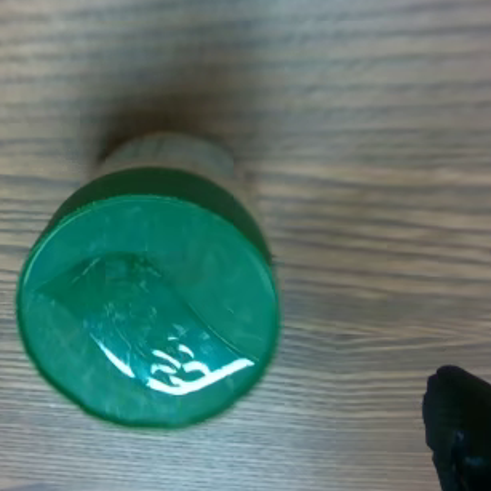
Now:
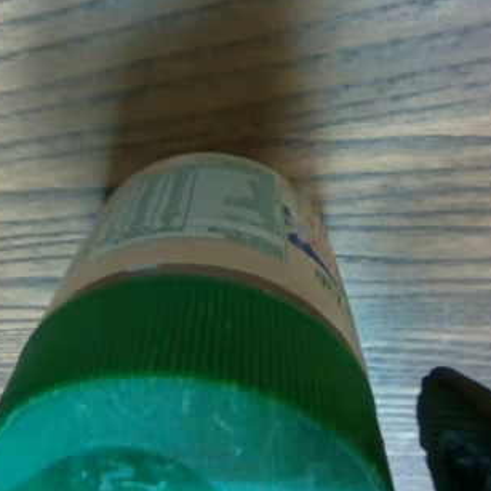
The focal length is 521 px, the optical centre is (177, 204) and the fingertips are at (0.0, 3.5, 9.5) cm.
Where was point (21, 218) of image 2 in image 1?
[12, 197]
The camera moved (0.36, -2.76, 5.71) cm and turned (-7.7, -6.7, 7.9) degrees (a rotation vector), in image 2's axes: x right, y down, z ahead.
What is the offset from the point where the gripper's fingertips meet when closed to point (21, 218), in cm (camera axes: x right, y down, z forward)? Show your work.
Same point in image 1: (12, 197)
Lens distortion: small
With the camera's turn undone = (12, 197) rotated by (7.7, 6.7, -7.9) degrees = (72, 146)
Parallax in y = 146 − 218 = -72 px
Pixels from centre = 146 − 204 = -58 px
Depth = (focal length × move down − pixels from centre × move ahead) ÷ parallax = (521 × (-2.76) − (-58) × 5.71) ÷ (-72) = (-1437.96 − (-331.18)) ÷ (-72) = -1106.78 ÷ (-72) = 15.4 cm
Right of the camera = (x − centre x) × depth ÷ focal length = (21 − 177) × 15.4 ÷ 521 = -4.6 cm
Down from the camera = (y − centre y) × depth ÷ focal length = (218 − 204) × 15.4 ÷ 521 = 0.4 cm
From the fingertips = (right, down, depth) − fingertips = (-4.6, 0.4, 15.4) − (0.0, 3.5, 9.5) = (-4.6, -3.1, 5.9) cm
Is that point where the fingertips would close? no
